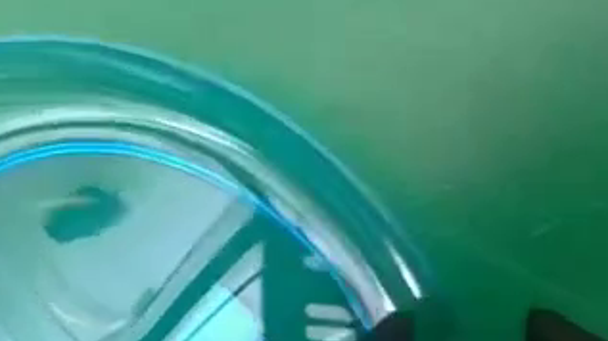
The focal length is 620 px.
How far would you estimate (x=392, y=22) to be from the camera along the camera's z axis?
9.8 cm

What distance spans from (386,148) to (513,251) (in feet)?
0.088

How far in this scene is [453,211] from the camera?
0.099 metres

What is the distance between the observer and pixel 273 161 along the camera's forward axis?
0.111m

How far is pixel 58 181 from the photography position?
0.130 meters

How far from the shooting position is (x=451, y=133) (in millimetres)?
97

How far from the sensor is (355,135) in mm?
103

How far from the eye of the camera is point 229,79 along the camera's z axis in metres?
0.111

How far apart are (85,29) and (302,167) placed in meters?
0.045

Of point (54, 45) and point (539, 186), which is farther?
point (54, 45)

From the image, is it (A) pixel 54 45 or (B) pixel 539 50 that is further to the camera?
(A) pixel 54 45

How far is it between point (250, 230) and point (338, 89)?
0.103ft

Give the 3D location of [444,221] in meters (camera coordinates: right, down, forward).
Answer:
(0.023, 0.008, 0.100)

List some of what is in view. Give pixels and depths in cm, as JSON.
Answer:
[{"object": "small teal plate", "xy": [81, 272], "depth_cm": 12.9}]

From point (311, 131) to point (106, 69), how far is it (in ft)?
0.132

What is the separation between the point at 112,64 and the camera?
4.73 inches

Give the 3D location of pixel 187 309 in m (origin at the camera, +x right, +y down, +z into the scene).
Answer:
(-0.022, 0.027, 0.121)
